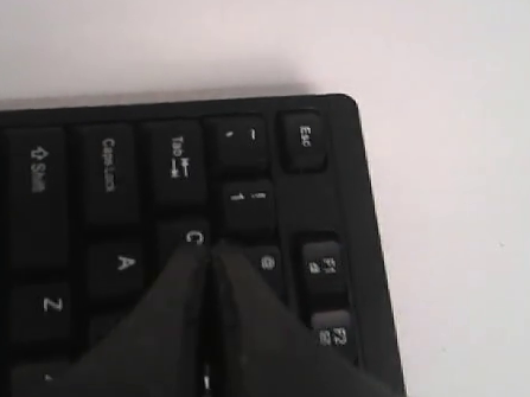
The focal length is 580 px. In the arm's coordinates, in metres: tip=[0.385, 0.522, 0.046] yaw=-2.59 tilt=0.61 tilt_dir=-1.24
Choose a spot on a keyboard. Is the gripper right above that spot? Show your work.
Keyboard: pixel (18, 229)
Where the gripper would land: (172, 307)
Error right in the image ≈ -0.044 m
Error up in the image ≈ 0.020 m
Image right, in the arm's axes = (cos(yaw), sin(yaw)) = (cos(-2.59), sin(-2.59)) = (-0.852, -0.524)
Image up, in the arm's axes = (-sin(yaw), cos(yaw)) = (0.524, -0.852)
Move = error right × image right + error up × image up = -0.044 × (-0.852, -0.524) + 0.020 × (0.524, -0.852) = (0.048, 0.006) m
Target = tip + move = (0.385, 0.522) + (0.048, 0.006) = (0.433, 0.528) m
Distance to move = √(0.048² + 0.006²) = 0.048 m
Lined up (within 0.02 m)? 0.048 ≥ 0.02, so no
